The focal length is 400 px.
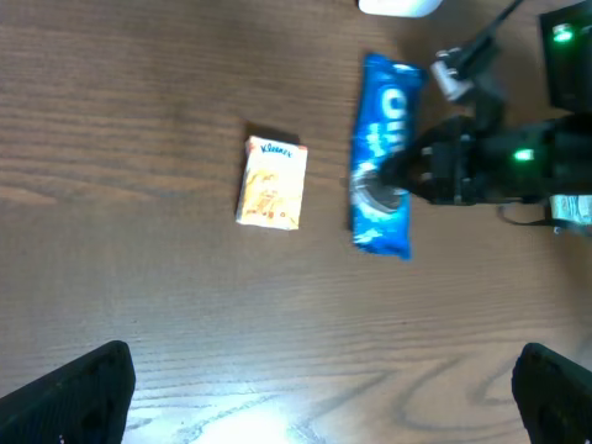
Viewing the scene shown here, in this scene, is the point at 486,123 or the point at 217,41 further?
the point at 217,41

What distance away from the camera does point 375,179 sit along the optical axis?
1.257 ft

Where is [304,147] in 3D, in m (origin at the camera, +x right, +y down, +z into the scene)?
(0.008, -0.065, 0.351)

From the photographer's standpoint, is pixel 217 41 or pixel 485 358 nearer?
pixel 217 41

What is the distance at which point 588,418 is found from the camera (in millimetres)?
67

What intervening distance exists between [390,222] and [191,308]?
0.649ft

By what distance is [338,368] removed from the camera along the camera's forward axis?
0.37 meters

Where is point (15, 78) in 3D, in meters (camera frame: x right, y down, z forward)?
(-0.217, -0.112, 0.322)

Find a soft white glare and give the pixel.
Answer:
(257,424)

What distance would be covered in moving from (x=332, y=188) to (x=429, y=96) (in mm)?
153

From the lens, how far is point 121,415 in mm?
99

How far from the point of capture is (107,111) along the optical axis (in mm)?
338

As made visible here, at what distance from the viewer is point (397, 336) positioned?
39.3 centimetres

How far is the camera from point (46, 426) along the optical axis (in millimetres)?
72

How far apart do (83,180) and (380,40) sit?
31.3 centimetres

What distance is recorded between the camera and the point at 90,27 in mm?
339

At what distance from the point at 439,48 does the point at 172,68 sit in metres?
0.28

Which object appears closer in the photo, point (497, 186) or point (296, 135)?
point (497, 186)
